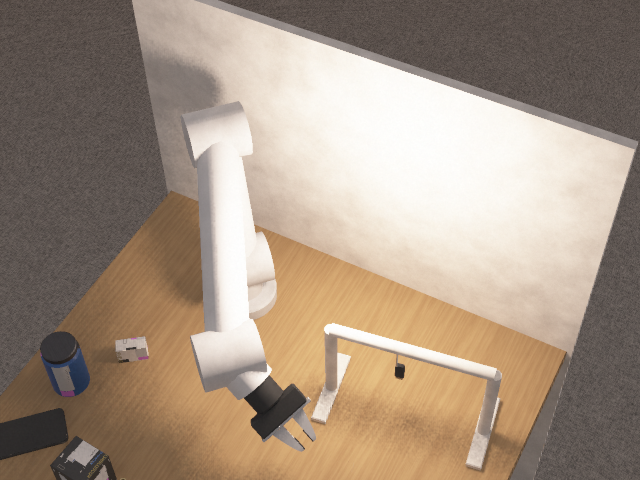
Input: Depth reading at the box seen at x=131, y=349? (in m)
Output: 2.12 m
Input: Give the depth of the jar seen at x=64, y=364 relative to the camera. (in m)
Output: 2.01 m
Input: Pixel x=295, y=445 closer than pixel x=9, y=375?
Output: yes
